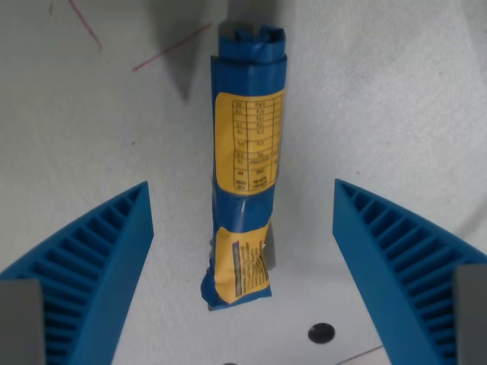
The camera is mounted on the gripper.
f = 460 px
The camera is 23.4 centimeters above the work surface.
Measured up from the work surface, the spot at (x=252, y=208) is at 3.5 centimeters.
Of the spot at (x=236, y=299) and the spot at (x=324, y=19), the spot at (x=324, y=19) is lower.
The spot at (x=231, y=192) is 3.4 centimeters above the work surface.
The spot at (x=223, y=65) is 2.7 centimeters above the work surface.
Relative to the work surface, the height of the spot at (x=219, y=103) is 2.7 centimeters.
